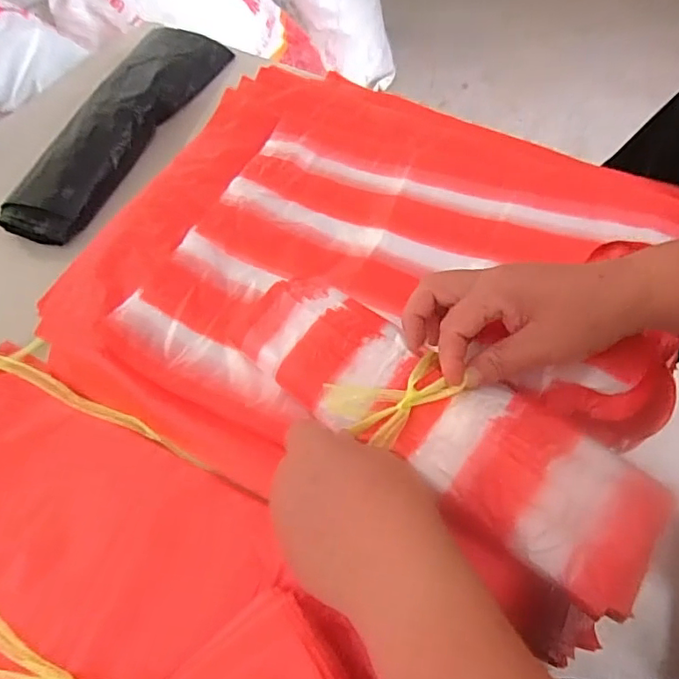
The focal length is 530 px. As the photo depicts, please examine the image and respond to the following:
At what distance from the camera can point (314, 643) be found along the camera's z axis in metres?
0.29

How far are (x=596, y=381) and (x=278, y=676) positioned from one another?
0.27 m

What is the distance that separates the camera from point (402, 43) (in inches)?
55.51

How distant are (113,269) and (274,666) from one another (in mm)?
345

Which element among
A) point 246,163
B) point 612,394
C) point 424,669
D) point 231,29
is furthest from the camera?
point 231,29

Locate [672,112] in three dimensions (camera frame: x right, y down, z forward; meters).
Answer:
(0.322, -0.219, 0.506)

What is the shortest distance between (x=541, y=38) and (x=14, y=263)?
1424 mm

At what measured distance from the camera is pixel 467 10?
4.881ft

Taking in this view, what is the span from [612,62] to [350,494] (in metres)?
1.55

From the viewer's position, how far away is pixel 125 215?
0.51 meters

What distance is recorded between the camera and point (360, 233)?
18.91 inches

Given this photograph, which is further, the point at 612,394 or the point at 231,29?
the point at 231,29

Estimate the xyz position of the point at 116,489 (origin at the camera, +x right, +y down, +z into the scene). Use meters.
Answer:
(-0.166, 0.112, 0.401)

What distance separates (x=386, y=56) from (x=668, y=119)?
95.4 cm

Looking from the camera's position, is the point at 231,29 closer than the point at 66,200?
No

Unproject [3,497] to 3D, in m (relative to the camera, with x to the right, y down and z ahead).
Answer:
(-0.251, 0.118, 0.405)

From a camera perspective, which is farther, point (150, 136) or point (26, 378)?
point (150, 136)

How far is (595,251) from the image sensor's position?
1.376 ft

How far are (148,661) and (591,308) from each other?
347mm

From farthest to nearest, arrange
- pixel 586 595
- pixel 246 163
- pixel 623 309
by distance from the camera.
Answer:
pixel 246 163, pixel 623 309, pixel 586 595

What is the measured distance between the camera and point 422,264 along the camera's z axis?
45.1 cm

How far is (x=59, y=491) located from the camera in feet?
1.33

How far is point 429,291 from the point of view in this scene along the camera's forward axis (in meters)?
0.36
